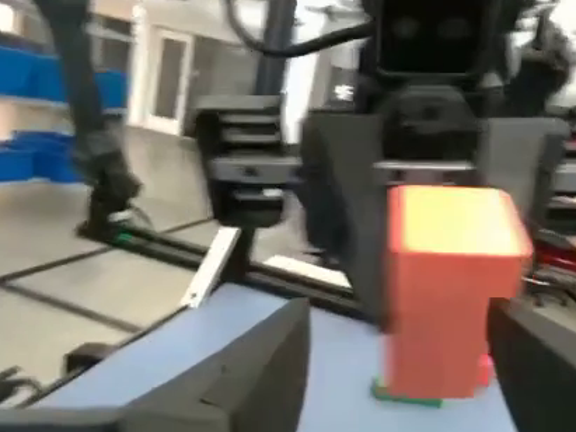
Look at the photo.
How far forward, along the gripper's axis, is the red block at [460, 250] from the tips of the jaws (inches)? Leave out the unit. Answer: 0.2
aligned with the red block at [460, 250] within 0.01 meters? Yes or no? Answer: no
